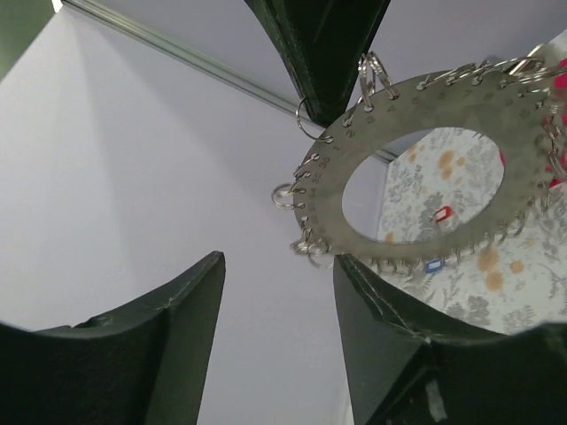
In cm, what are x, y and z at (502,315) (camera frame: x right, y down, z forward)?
(29.7, 13.5, 46.5)

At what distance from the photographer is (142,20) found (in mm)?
842

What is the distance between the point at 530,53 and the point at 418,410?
2.716 feet

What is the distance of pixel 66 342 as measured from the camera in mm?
47

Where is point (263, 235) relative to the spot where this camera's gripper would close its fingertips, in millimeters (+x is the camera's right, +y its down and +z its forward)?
(-48, 23, 661)

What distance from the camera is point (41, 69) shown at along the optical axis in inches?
29.56

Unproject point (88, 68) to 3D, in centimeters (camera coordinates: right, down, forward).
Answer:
(-45.9, -34.5, 78.9)

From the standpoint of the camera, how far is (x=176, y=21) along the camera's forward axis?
32.33 inches

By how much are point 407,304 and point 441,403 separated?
0.103 feet

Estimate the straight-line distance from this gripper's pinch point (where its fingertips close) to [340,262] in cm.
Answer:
2.9

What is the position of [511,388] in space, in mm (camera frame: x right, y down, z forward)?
(29, 22, 44)

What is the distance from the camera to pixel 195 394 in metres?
0.113

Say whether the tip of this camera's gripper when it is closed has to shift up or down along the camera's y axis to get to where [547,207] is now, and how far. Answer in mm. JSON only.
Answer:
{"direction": "up", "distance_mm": 32}

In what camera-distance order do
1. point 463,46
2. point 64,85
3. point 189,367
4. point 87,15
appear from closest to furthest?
point 189,367, point 463,46, point 64,85, point 87,15

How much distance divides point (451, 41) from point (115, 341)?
2.678ft

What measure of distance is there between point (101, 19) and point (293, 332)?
0.877m

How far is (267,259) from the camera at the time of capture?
79.3 cm

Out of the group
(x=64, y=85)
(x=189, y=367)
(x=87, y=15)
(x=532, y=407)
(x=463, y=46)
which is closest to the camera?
(x=532, y=407)

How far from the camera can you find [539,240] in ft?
1.506

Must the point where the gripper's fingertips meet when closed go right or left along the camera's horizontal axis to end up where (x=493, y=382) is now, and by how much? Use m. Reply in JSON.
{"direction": "right", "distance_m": 0.032}

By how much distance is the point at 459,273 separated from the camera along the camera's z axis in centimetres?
57.0

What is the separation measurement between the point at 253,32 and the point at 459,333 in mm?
862

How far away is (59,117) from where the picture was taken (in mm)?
732

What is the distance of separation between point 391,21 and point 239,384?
0.792 meters

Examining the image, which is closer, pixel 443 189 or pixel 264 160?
pixel 443 189

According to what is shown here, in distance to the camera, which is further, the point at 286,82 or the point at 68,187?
the point at 286,82

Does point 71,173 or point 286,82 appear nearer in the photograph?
point 71,173
